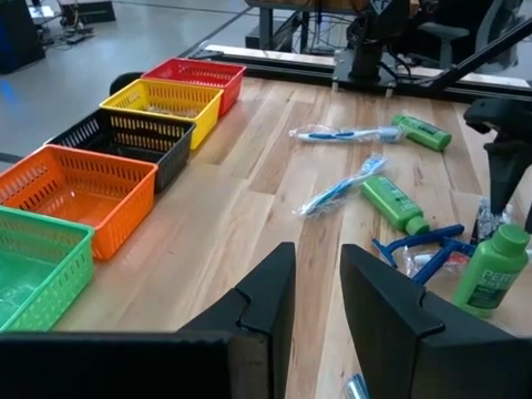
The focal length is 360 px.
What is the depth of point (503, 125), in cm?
35.8
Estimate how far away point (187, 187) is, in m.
0.47
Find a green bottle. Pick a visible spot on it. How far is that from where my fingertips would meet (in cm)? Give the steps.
Where the fingertips would meet: at (319, 266), depth ≈ 11.0 cm
Green bottle: at (499, 259), depth ≈ 28.2 cm
Forward = object depth - fingertip depth = 28.2 - 11.0 = 17.2 cm
Right of the fingertips ≈ 15.8 cm
Down from the fingertips ≈ 2.6 cm
Straight-line distance = √(forward² + right² + down²) = √(17.2² + 15.8² + 2.6²) = 23.5 cm
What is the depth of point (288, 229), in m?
0.41
